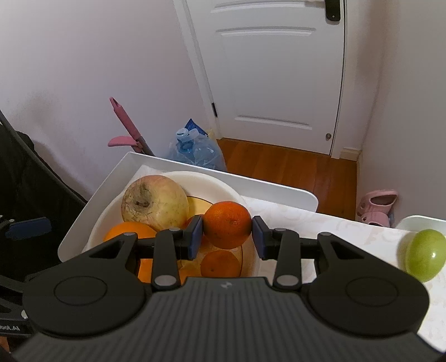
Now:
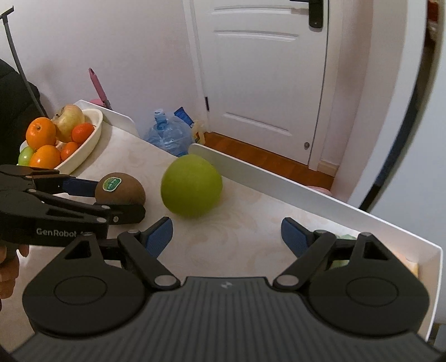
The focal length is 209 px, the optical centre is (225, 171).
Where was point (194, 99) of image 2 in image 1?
[201, 107]
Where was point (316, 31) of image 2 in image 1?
[334, 24]
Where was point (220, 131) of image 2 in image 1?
[232, 136]
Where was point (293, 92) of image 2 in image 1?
[312, 86]
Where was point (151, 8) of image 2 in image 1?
[143, 13]
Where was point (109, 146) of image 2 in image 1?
hidden
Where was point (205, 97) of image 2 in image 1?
[212, 103]
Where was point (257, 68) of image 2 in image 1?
[271, 66]
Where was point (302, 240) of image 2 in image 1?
on the gripper
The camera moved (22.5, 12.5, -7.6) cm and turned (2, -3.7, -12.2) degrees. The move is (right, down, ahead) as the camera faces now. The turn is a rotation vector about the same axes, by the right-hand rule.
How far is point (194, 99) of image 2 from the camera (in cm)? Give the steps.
In image 1: (201, 107)
Lens distortion: small
Without the rotation = (201, 107) rotated by (-2, 3.7, 12.2) degrees = (228, 113)
Parallax in x = 228 - 194 = 34 px
Pixels from centre = 228 - 225 = 3 px
Depth = (focal length * move right - pixels from centre * move ahead) / parallax = (209 * 22.5 - 3 * (-7.6)) / 34 = (4702.5 - (-22.8)) / 34 = 4725.3 / 34 = 139.0 cm
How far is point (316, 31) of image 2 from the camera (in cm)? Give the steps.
In image 1: (334, 24)
Lens distortion: too large to triangulate
Estimated depth: about 70.0 cm
